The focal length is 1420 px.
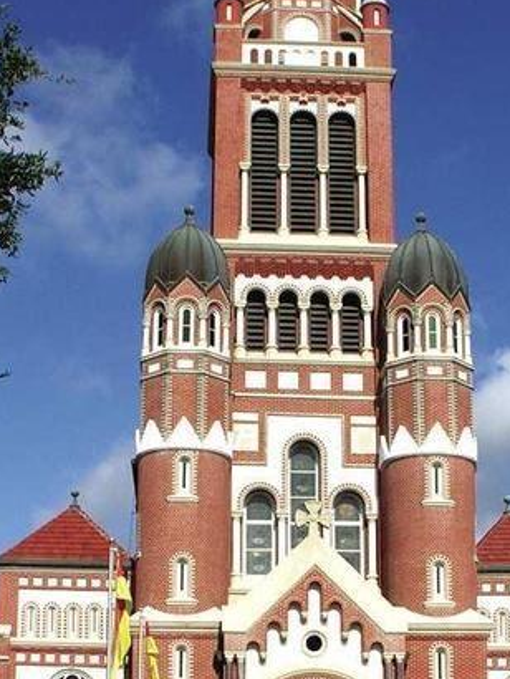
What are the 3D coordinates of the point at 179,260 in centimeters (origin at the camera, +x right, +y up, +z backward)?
(-249, 255, -4777)

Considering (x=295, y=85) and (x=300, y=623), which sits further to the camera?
(x=295, y=85)

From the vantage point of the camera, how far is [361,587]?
42.7 meters

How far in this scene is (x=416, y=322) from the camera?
47.7 metres

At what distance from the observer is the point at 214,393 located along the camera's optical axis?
153 feet

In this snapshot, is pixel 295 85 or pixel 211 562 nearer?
pixel 211 562

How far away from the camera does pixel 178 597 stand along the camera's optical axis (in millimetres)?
43562

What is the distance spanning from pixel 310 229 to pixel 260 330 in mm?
4618

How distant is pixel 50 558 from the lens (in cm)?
4974

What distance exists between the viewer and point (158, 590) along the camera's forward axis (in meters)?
43.7

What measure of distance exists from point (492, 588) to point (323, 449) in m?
8.84

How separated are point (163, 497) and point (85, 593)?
22.5ft

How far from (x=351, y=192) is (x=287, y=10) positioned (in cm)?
832

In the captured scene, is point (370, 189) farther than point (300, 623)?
Yes

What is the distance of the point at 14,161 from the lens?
1453 cm

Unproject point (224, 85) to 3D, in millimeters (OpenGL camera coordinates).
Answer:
(-1109, 9147, -53437)

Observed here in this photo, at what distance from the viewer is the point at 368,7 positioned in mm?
55762

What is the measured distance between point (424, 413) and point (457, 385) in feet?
5.23

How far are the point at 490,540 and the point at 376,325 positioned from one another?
10.0 m

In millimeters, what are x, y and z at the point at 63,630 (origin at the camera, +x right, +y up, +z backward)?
(-6698, -10118, -48881)

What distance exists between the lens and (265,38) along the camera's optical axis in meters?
55.2
